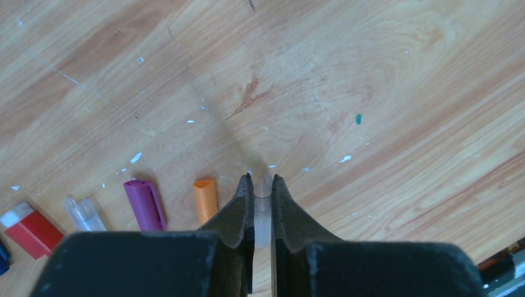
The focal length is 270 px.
To grab the orange cap @ 205,191, do I steer left or right? Tell me briefly.
Looks like left.
Say how far the tool tip is from the purple cap @ 145,200. Tell me briefly.
Around 2.7 inches to the purple cap @ 145,200.
What's the camera depth reading for the orange cap @ 205,191? Tell me briefly.
Looks like 6.0 inches.
